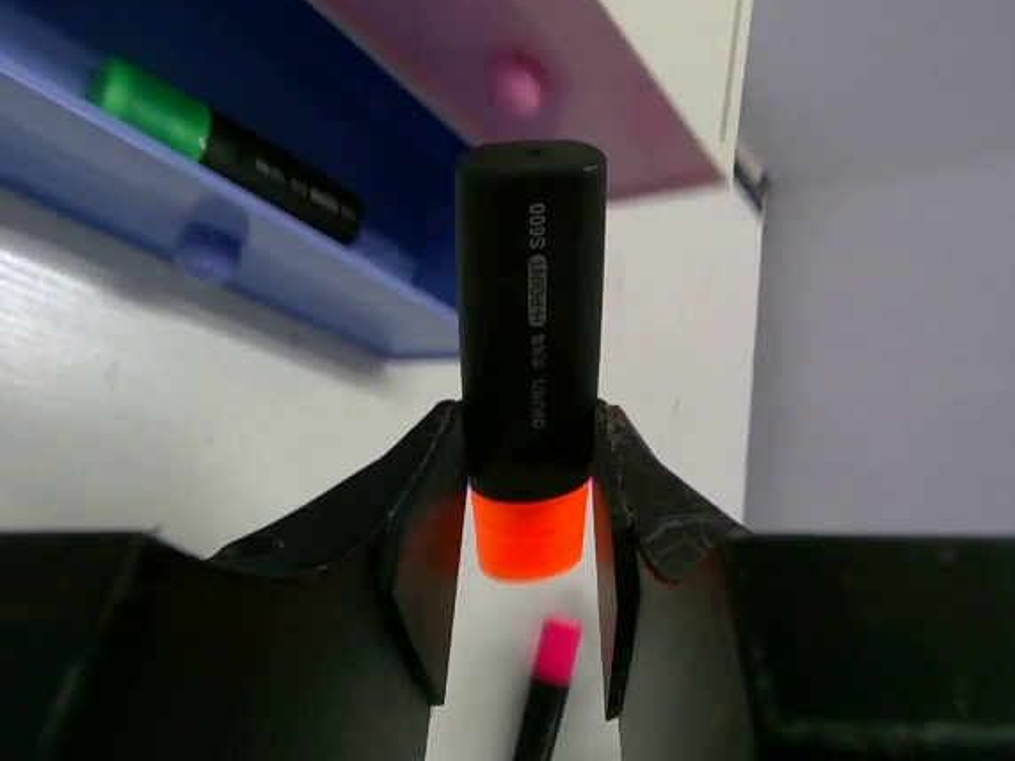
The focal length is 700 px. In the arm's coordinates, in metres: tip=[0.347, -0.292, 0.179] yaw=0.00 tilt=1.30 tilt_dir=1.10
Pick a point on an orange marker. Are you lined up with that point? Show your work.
Orange marker: pixel (530, 299)
Going straight down, the gripper lands at: (139, 427)
Gap right in the image ≈ -0.026 m (as if seen from straight overhead; perspective puts the point's pixel right of the landing spot)
Gap up in the image ≈ 0.020 m
Image right, in the arm's axes = (cos(yaw), sin(yaw)) = (cos(0.00), sin(0.00)) = (1.000, 0.000)
Image up, in the arm's axes = (-sin(yaw), cos(yaw)) = (0.000, 1.000)
Move = gap right × image right + gap up × image up = -0.026 × (1.000, 0.000) + 0.020 × (0.000, 1.000) = (-0.026, 0.020) m
Target = tip + move = (0.347, -0.292) + (-0.026, 0.020) = (0.321, -0.272) m
Distance to move = √((-0.026)² + 0.020²) = 0.033 m
Lined up (within 0.02 m)? 0.033 ≥ 0.02, so no
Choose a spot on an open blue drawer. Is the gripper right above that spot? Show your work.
Open blue drawer: pixel (338, 290)
Going straight down, the gripper lands at: (139, 427)
Gap right in the image ≈ 0.037 m
Gap up in the image ≈ 0.048 m
Image right, in the arm's axes = (cos(yaw), sin(yaw)) = (cos(0.00), sin(0.00)) = (1.000, 0.000)
Image up, in the arm's axes = (-sin(yaw), cos(yaw)) = (0.000, 1.000)
Move = gap right × image right + gap up × image up = 0.037 × (1.000, 0.000) + 0.048 × (0.000, 1.000) = (0.037, 0.048) m
Target = tip + move = (0.347, -0.292) + (0.037, 0.048) = (0.384, -0.244) m
Distance to move = √(0.037² + 0.048²) = 0.061 m
Lined up (within 0.02 m)? 0.061 ≥ 0.02, so no
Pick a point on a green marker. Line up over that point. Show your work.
Green marker: pixel (210, 139)
Going straight down, the gripper lands at: (139, 427)
Gap right in the image ≈ 0.003 m
Gap up in the image ≈ 0.099 m
Image right, in the arm's axes = (cos(yaw), sin(yaw)) = (cos(0.00), sin(0.00)) = (1.000, 0.000)
Image up, in the arm's axes = (-sin(yaw), cos(yaw)) = (0.000, 1.000)
Move = gap right × image right + gap up × image up = 0.003 × (1.000, 0.000) + 0.099 × (0.000, 1.000) = (0.003, 0.099) m
Target = tip + move = (0.347, -0.292) + (0.003, 0.099) = (0.350, -0.193) m
Distance to move = √(0.003² + 0.099²) = 0.099 m
Lined up to begin with (within 0.02 m)? 0.099 ≥ 0.02, so no
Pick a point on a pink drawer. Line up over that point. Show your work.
Pink drawer: pixel (427, 15)
Going straight down, the gripper lands at: (139, 427)
Gap right in the image ≈ 0.015 m
Gap up in the image ≈ 0.120 m
Image right, in the arm's axes = (cos(yaw), sin(yaw)) = (cos(0.00), sin(0.00)) = (1.000, 0.000)
Image up, in the arm's axes = (-sin(yaw), cos(yaw)) = (0.000, 1.000)
Move = gap right × image right + gap up × image up = 0.015 × (1.000, 0.000) + 0.120 × (0.000, 1.000) = (0.015, 0.120) m
Target = tip + move = (0.347, -0.292) + (0.015, 0.120) = (0.362, -0.172) m
Distance to move = √(0.015² + 0.120²) = 0.121 m
Lined up to begin with (within 0.02 m)? 0.121 ≥ 0.02, so no
